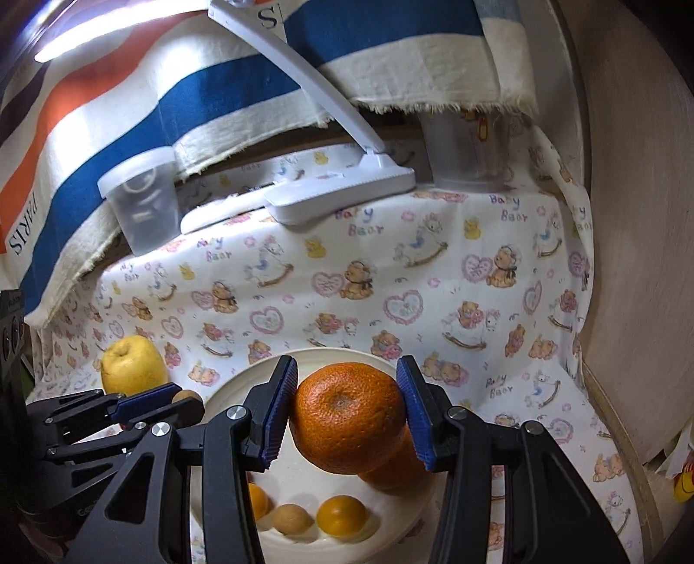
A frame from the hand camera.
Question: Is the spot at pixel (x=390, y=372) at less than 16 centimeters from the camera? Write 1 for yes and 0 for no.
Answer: 0

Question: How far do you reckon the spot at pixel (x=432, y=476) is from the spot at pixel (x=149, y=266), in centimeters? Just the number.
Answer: 31

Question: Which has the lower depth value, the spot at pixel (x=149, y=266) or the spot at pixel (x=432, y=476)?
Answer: spot at pixel (x=432, y=476)

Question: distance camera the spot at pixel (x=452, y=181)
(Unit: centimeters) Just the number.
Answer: 21

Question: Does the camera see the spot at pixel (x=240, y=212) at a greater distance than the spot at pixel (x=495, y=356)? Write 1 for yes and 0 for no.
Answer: 1

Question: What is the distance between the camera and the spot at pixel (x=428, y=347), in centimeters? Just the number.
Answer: 24

